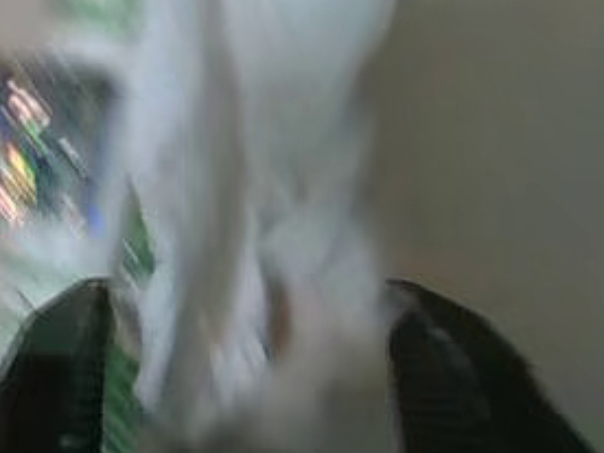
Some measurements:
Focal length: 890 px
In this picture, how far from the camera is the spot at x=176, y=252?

approximately 4.2 inches

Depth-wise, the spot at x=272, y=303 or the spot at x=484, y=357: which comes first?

the spot at x=484, y=357

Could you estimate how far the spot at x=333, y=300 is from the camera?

approximately 4.6 inches

